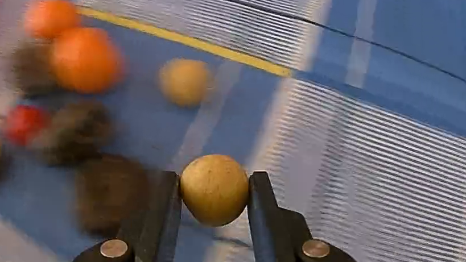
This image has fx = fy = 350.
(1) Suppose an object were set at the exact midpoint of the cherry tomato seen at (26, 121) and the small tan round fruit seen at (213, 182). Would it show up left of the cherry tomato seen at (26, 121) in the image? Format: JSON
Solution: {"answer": "no"}
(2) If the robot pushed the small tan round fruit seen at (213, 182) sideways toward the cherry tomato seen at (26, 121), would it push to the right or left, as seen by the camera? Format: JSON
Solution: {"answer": "left"}
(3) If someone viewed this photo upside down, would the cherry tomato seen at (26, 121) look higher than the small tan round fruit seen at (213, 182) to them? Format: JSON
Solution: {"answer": "no"}
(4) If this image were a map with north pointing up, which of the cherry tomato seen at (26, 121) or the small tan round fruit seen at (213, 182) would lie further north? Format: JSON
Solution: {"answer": "the cherry tomato"}
